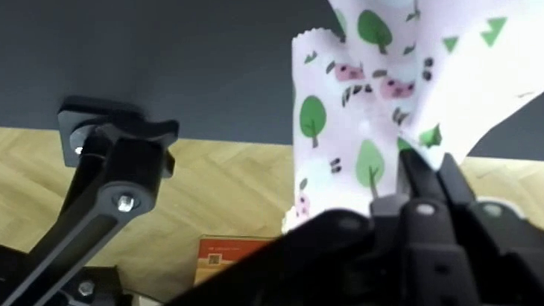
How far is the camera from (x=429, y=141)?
153 mm

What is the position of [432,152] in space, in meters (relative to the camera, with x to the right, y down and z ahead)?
(0.046, 0.000, 0.153)

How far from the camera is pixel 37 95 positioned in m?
0.514

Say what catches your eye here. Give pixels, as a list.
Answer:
- white cloth (364, 77)

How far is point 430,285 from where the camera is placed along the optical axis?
92 millimetres

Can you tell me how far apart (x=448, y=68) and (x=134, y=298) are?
1992mm

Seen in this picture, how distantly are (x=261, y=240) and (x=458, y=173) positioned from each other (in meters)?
1.814

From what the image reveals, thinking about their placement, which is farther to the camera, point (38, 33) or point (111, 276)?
point (111, 276)

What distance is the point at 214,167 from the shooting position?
169.7 cm

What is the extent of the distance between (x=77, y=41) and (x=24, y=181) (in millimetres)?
1430

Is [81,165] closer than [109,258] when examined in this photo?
Yes

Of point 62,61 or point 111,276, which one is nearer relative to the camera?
point 62,61

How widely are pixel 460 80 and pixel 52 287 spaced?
313 millimetres

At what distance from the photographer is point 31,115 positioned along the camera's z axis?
0.532m

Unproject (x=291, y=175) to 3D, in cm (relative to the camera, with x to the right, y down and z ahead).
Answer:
(6.4, 6.9, 171.8)

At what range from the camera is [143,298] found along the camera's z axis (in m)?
1.852

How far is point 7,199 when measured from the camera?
1.826m

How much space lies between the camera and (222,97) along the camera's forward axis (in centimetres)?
51.0
